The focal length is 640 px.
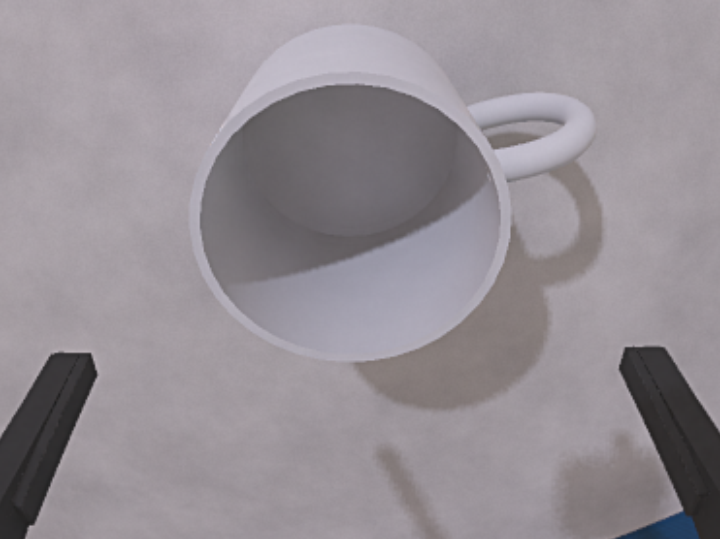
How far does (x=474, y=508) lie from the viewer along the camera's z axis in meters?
0.351

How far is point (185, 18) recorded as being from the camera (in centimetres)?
21.3

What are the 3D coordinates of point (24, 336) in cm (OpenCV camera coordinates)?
(-16.6, 3.5, 28.5)

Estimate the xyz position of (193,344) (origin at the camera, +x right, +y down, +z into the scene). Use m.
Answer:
(-0.077, 0.035, 0.287)

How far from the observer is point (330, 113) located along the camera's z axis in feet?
0.752

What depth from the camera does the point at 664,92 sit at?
22.9cm

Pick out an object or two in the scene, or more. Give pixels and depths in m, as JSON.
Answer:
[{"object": "mug", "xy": [363, 194], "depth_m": 0.246}]

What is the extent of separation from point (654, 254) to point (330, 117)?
6.20 inches

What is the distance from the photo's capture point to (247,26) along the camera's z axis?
0.708ft

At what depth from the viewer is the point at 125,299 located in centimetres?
27.4

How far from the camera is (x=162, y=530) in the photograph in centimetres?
36.1

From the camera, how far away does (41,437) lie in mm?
99
